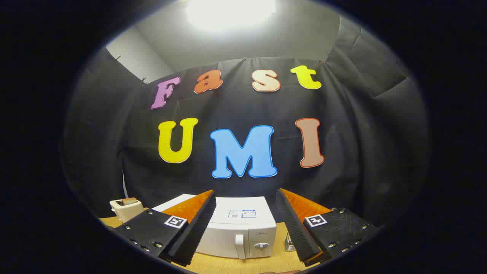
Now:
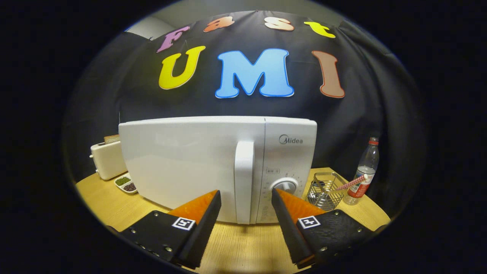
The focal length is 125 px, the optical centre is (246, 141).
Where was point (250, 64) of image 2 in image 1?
[239, 146]
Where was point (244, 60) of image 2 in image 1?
[233, 141]
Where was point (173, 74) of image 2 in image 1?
[172, 148]
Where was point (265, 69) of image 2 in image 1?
[253, 151]
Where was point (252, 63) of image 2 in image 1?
[241, 145]
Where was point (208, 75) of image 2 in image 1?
[204, 155]
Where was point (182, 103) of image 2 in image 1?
[184, 177]
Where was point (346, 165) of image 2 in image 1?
hidden
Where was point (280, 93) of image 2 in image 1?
[265, 174]
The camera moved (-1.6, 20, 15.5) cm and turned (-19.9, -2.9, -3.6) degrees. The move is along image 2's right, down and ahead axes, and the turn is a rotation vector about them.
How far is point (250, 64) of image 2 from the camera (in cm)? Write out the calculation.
In image 1: (239, 146)
Lens distortion: too large to triangulate
Estimated depth ≈ 45.2 cm
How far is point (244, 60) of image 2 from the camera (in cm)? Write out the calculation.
In image 1: (233, 141)
Lens distortion: too large to triangulate
Estimated depth ≈ 45.2 cm
